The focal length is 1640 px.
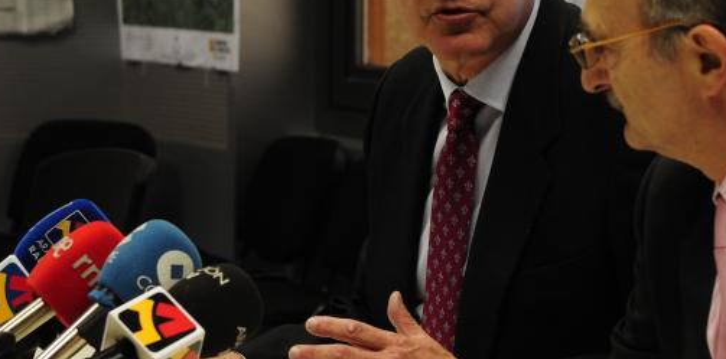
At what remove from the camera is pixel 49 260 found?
6.91 feet

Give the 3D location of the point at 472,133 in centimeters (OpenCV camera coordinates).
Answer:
(17, -7, 260)

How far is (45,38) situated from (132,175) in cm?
157

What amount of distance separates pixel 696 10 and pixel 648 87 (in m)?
0.12

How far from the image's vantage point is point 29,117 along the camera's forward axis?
6.93 metres

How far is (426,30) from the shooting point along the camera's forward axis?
8.37 feet

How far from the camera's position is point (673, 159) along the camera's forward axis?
2.07 meters

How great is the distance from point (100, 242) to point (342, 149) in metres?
3.64

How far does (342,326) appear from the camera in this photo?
2.22 meters

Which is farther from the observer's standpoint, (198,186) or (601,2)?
(198,186)

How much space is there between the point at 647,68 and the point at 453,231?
2.46ft

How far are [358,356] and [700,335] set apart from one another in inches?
19.0

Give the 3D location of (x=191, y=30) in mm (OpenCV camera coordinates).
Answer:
(-677, -587, 6479)

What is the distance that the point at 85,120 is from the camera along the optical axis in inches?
262

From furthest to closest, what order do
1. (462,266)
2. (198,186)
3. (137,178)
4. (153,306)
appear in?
(198,186)
(137,178)
(462,266)
(153,306)

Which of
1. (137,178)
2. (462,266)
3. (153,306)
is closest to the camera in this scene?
(153,306)

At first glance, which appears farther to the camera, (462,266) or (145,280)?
(462,266)

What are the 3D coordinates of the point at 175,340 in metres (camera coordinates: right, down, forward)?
(-0.21, 0.18, 1.82)

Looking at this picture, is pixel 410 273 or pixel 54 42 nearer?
pixel 410 273

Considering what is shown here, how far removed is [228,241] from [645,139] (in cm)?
447

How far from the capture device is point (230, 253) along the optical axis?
20.6 feet

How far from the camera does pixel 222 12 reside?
6262mm

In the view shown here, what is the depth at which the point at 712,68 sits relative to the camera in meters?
1.83
